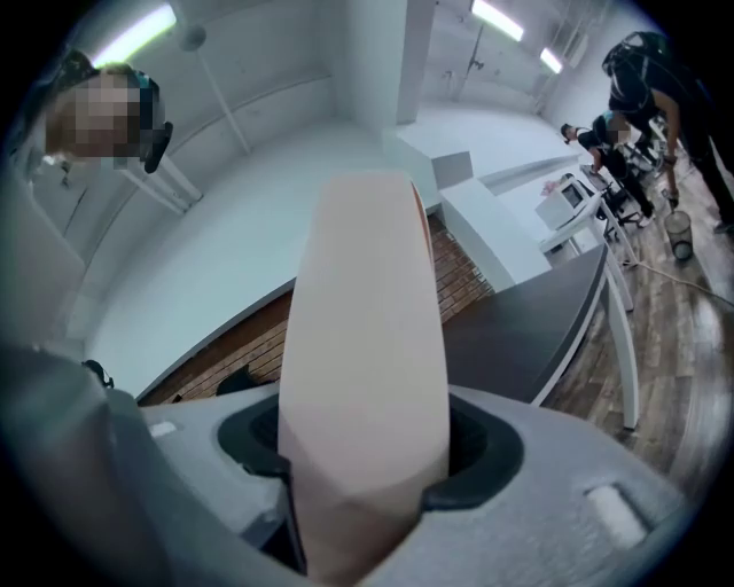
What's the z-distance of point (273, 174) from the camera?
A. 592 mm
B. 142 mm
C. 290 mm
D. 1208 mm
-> D. 1208 mm
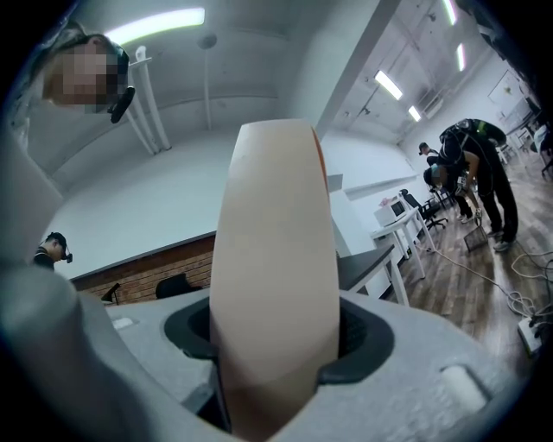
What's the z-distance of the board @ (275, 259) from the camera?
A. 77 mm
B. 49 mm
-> A. 77 mm
